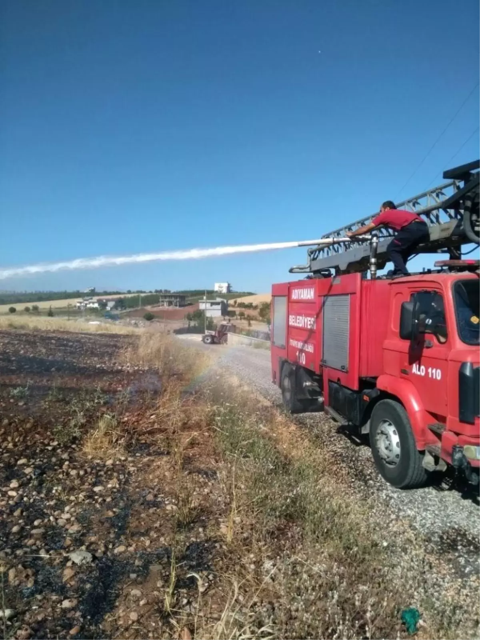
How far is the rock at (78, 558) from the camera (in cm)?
348.4
